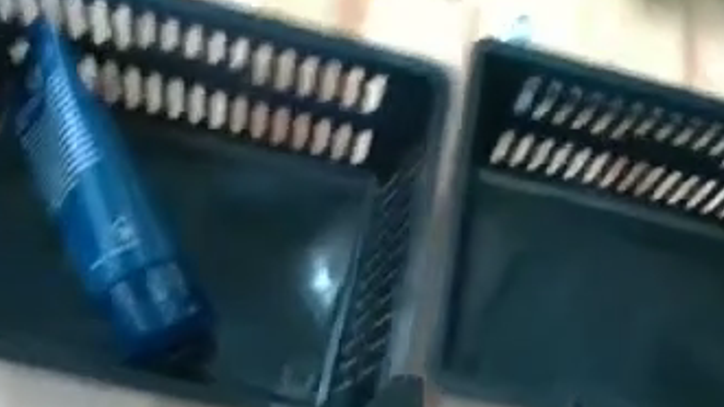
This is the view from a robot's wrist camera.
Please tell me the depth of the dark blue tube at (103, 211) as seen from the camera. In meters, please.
0.201 meters.
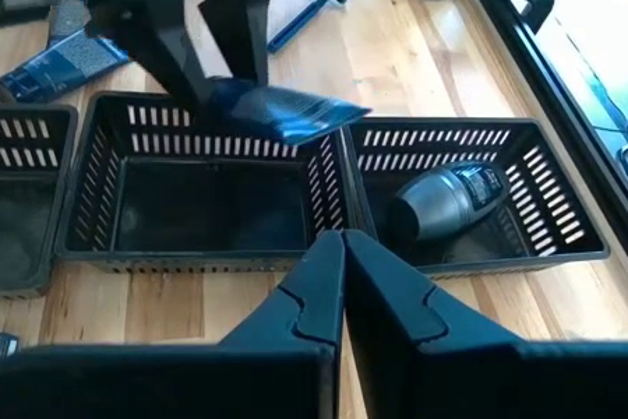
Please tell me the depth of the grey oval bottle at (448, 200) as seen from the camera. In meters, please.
0.289 meters.
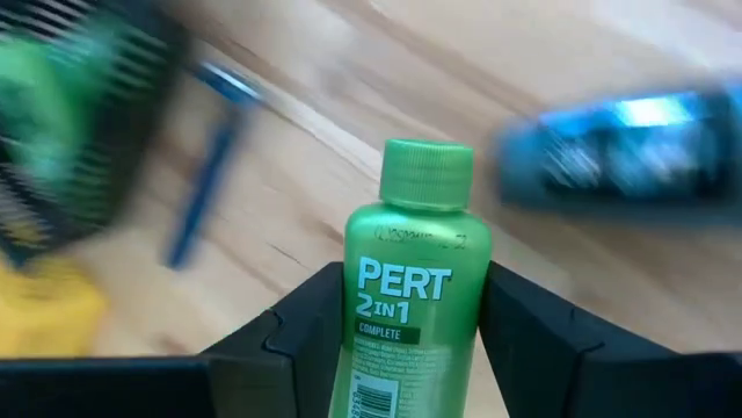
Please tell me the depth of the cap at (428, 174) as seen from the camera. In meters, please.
0.084 meters.
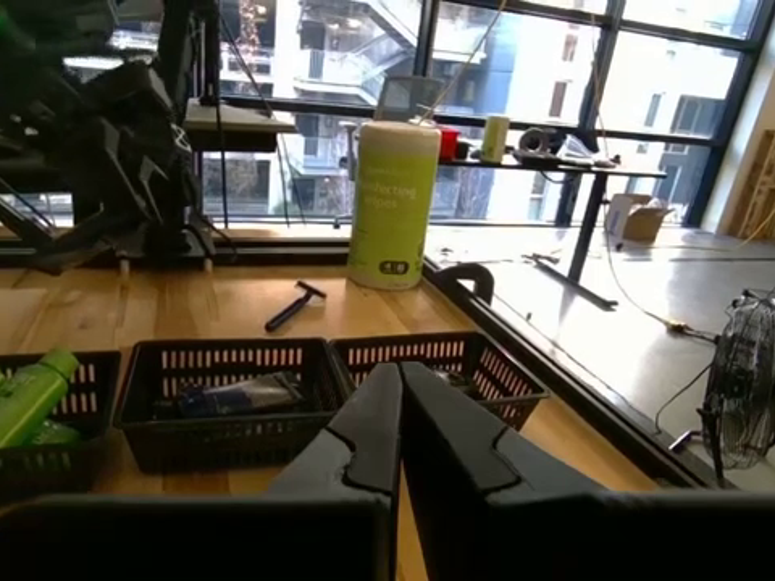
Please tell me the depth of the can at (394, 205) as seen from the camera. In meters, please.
0.663 meters.
